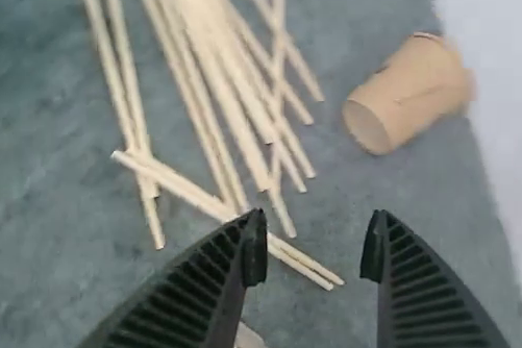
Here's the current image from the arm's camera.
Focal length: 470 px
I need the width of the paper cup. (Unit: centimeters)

6.1cm

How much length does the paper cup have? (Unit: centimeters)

10.4cm

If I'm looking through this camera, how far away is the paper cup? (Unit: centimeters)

35.5cm

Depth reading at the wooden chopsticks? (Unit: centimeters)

32.6cm

